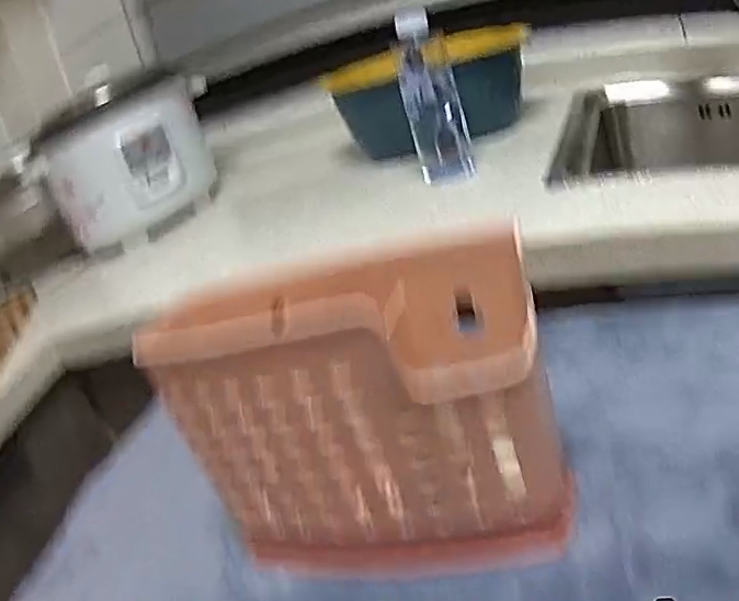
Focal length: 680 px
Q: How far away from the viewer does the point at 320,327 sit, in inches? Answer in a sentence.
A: From where the picture was taken, the point at 320,327 is about 10.5 inches away.
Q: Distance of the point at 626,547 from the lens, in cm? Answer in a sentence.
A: The range from the camera to the point at 626,547 is 28.2 centimeters.
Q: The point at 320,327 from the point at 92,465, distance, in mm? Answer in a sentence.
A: The Euclidean distance from the point at 320,327 to the point at 92,465 measures 641 millimeters.
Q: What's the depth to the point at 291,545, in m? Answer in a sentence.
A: From the viewpoint of this photo, the point at 291,545 is 0.351 meters away.
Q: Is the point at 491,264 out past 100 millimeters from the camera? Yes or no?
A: Yes.
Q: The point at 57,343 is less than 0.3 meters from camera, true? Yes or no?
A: No.
